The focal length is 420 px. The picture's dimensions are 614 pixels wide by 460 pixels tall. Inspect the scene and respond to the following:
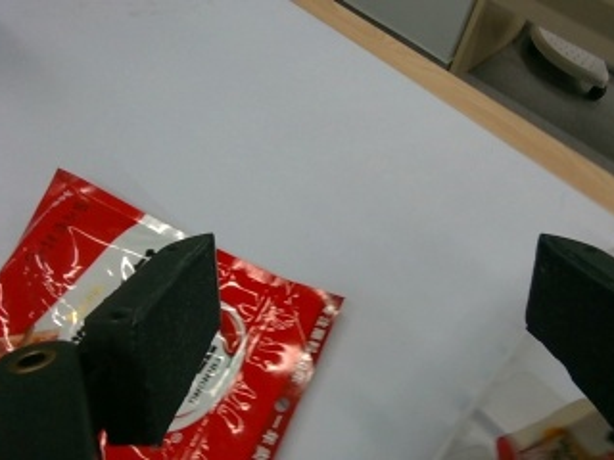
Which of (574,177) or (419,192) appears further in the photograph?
(574,177)

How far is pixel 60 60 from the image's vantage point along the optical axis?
0.42 m

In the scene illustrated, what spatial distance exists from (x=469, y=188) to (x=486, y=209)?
0.03 meters

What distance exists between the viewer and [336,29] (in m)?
0.55

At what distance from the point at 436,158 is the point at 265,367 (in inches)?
10.02

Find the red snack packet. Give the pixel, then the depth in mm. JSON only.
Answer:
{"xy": [265, 332], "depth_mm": 274}

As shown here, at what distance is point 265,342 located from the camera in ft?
0.88

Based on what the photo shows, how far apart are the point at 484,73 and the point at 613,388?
179.8cm

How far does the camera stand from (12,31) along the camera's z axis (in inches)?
17.31

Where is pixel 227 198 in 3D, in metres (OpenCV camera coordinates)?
(-0.063, -0.025, 0.341)

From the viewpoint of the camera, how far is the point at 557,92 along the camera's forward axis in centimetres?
158.3

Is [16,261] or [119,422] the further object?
[16,261]

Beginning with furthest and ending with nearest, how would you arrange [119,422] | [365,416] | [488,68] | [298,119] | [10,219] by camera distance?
[488,68] → [298,119] → [10,219] → [365,416] → [119,422]

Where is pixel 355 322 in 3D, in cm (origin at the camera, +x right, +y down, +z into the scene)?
(3.4, 6.4, 28.7)

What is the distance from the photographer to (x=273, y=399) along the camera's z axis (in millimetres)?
246

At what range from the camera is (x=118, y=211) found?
306 mm

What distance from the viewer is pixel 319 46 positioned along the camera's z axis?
487 millimetres

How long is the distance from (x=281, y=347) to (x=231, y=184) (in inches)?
5.78
